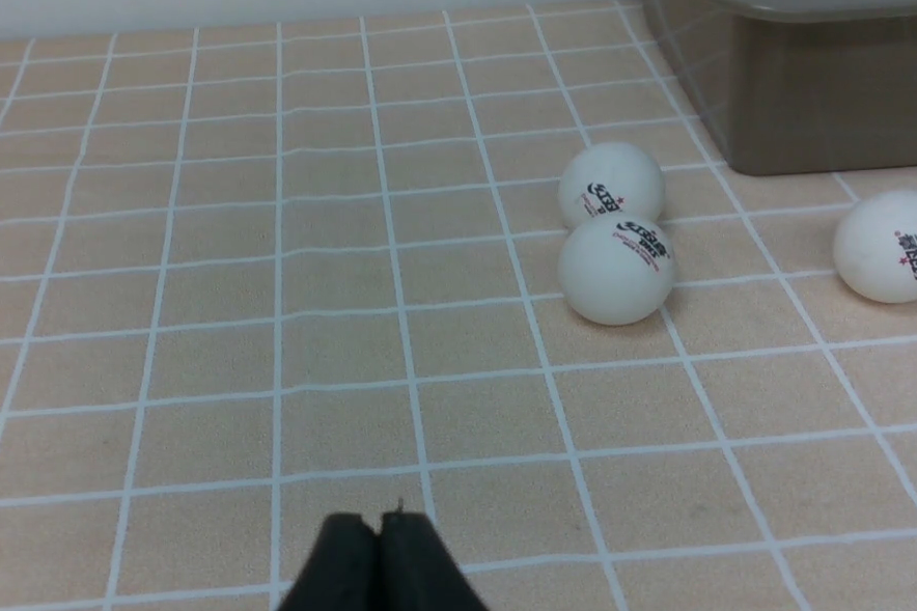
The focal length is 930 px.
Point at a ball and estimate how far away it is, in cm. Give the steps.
Position in the image: (899, 231)
Edge pixels: (898, 190), (898, 303)
Apparent span = 303 - 190 = 113 px
Actual span: about 3.9 cm
Depth = focal length * actual span / apparent span = 930 * 3.9 / 113 = 32.1 cm
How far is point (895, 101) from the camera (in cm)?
36.7
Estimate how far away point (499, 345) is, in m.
0.338
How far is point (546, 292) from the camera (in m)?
0.357
